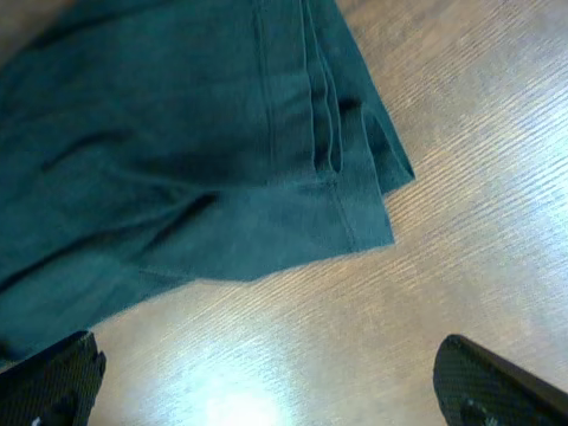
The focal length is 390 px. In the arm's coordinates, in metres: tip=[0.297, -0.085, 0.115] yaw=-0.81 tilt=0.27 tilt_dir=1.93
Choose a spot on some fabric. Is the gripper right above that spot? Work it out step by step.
Fabric: pixel (172, 153)
Where the gripper would land: (324, 209)
Offset right in the picture ≈ -0.087 m
Offset up in the picture ≈ 0.025 m
Picture right, in the arm's axes = (cos(yaw), sin(yaw)) = (cos(-0.81), sin(-0.81)) = (0.689, -0.724)
Picture up, in the arm's axes = (-sin(yaw), cos(yaw)) = (0.724, 0.689)
Move = offset right × picture right + offset up × picture up = -0.087 × (0.689, -0.724) + 0.025 × (0.724, 0.689) = (-0.042, 0.080) m
Target = tip + move = (0.297, -0.085) + (-0.042, 0.080) = (0.255, -0.005) m
Length of the move = √((-0.042)² + 0.080²) = 0.090 m
Lined up (within 0.02 m)? 0.090 ≥ 0.02, so no
